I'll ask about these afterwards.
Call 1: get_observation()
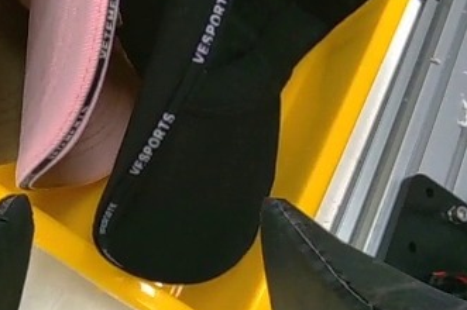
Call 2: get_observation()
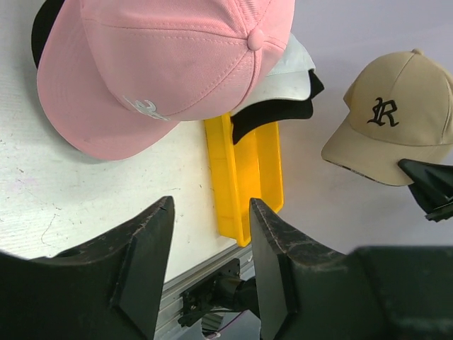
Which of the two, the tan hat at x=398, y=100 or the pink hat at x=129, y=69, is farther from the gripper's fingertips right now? tan hat
